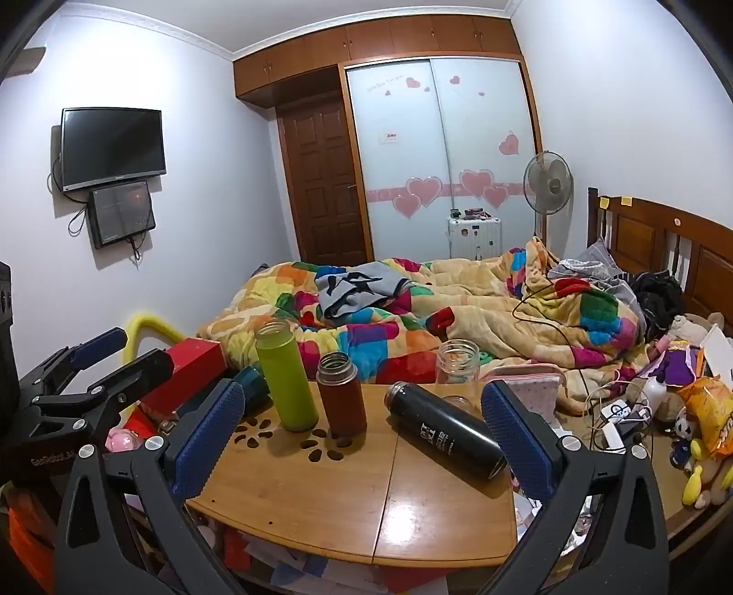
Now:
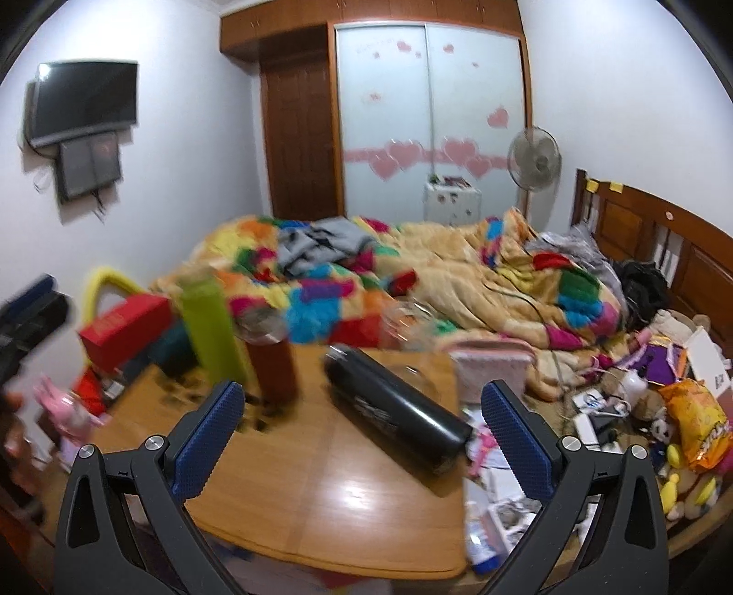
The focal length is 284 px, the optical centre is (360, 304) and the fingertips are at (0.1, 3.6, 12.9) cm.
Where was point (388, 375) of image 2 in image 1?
[444, 404]
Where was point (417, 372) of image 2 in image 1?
[465, 400]
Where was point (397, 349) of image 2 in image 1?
[446, 382]
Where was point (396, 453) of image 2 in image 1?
[453, 467]
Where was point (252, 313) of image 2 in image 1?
[324, 359]
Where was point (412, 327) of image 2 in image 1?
[457, 361]
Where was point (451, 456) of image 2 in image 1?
[501, 463]
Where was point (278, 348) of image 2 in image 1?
[348, 388]
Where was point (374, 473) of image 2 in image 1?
[435, 484]
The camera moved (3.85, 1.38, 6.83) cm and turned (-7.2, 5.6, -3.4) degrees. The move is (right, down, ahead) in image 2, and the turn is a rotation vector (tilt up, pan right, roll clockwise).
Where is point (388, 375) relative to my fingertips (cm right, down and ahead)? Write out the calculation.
Same point in image 1: (444, 404)
Lens distortion: too large to triangulate
Estimated depth ≈ 32.1 cm
Right of the camera ≈ 3.3 cm
Down from the camera ≈ 8.2 cm
Offset = (right, down, depth) − fingertips = (3.3, 8.2, 32.1) − (0.1, 3.6, 12.9) = (3.2, 4.6, 19.2) cm
Between the fingers? no
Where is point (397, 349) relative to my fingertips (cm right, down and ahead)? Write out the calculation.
Same point in image 1: (446, 382)
Lens distortion: too large to triangulate
Estimated depth ≈ 34.3 cm
Right of the camera ≈ 4.6 cm
Down from the camera ≈ 5.6 cm
Offset = (right, down, depth) − fingertips = (4.6, 5.6, 34.3) − (0.1, 3.6, 12.9) = (4.5, 2.0, 21.4) cm
Between the fingers? no
